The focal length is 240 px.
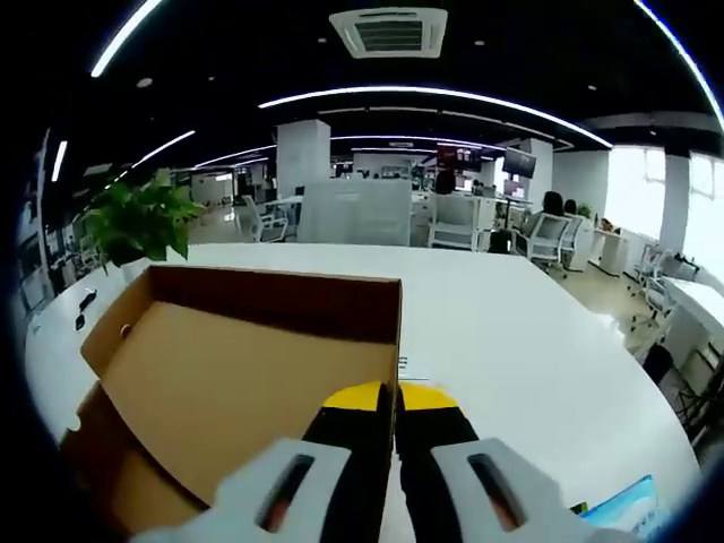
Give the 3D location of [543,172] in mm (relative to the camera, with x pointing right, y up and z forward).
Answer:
(3865, 2460, 4294)

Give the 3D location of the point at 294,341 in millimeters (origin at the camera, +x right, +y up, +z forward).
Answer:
(-58, -44, 149)

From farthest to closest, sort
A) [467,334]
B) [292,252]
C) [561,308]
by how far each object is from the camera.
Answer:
1. [292,252]
2. [561,308]
3. [467,334]

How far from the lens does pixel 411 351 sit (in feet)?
1.13

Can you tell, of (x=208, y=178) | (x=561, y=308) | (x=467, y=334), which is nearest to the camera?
(x=467, y=334)

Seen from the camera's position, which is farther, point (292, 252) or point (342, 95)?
point (342, 95)

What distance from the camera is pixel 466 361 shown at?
32.1cm

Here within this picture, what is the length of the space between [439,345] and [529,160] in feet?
10.94

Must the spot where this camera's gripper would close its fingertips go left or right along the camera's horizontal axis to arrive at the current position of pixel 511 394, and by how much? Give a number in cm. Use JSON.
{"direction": "right", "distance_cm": 16.3}

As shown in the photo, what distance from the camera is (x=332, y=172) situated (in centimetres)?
502.6

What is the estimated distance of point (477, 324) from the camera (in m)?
0.41

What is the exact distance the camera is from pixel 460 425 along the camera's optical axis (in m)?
0.07

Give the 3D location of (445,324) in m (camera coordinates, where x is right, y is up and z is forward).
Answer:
(0.116, -0.086, 0.412)

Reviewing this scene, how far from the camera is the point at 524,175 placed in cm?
261.1

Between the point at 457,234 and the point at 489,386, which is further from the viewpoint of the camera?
the point at 457,234

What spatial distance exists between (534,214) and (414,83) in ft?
8.11

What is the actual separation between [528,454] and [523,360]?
0.559 feet

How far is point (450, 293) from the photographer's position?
0.53 metres

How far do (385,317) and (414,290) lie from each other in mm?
402

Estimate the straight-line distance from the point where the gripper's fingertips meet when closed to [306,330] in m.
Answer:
0.07

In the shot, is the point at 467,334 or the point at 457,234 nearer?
the point at 467,334

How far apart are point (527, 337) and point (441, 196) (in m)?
2.19

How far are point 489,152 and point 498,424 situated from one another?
5.86m

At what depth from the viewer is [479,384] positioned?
10.96 inches

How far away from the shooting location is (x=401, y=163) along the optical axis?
4923 millimetres

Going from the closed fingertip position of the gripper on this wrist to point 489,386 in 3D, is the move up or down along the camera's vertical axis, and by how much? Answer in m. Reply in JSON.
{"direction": "down", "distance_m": 0.093}

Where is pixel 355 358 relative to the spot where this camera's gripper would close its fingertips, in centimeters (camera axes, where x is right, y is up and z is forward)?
(-2.6, 0.5, 1.1)
